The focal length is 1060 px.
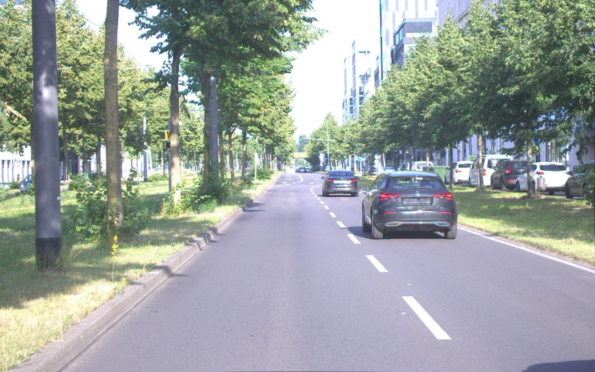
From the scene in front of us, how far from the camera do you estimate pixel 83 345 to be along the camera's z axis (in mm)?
8428

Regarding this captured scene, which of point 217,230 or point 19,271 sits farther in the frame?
point 217,230

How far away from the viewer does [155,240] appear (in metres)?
18.9

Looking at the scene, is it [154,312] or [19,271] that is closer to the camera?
[154,312]

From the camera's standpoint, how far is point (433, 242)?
21326 millimetres

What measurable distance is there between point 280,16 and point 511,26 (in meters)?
15.9

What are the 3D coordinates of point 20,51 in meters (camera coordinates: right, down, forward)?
(-12.44, -5.88, 48.10)

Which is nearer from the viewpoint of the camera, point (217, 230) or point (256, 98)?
point (217, 230)

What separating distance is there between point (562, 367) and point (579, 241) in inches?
448

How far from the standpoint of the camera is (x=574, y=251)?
692 inches

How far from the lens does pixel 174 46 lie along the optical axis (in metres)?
28.3

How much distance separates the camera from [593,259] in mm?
16184

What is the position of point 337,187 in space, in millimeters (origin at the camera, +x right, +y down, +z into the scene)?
(2148, 254, 55073)

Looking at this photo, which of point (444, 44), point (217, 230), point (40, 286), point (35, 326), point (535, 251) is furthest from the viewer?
point (444, 44)

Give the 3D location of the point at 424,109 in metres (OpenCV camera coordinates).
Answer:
(6.96, -3.90, 57.25)

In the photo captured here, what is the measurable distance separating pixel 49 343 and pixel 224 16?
18635mm

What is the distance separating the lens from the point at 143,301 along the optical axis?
11.6 meters

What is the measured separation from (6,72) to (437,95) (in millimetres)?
22308

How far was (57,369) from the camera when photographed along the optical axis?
7.51 m

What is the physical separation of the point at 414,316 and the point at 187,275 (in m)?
4.96

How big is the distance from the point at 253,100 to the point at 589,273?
3457cm

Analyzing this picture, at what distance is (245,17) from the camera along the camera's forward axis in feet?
101

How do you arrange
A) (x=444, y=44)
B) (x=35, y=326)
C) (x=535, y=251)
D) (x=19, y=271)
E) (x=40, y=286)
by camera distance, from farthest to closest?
(x=444, y=44), (x=535, y=251), (x=19, y=271), (x=40, y=286), (x=35, y=326)
